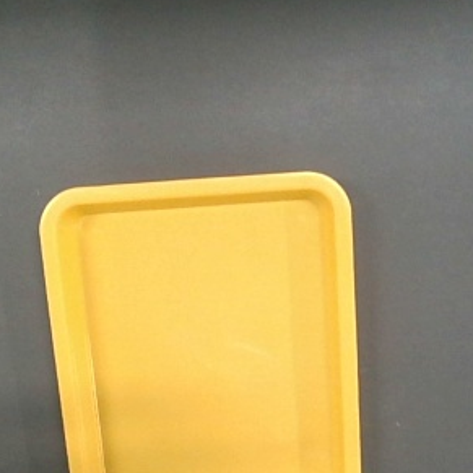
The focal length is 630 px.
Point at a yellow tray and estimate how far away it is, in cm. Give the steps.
Location: (200, 295)
Opposite edges: (57, 371), (355, 353)
Apparent size = sqrt((355 - 57)^2 + (371 - 353)^2) = 299 px
Physical size ≈ 26.4 cm
Depth = focal length * physical size / apparent size = 630 * 26.4 / 299 = 55.6 cm
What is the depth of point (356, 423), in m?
0.56
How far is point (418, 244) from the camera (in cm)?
55.3
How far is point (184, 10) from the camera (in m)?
0.53
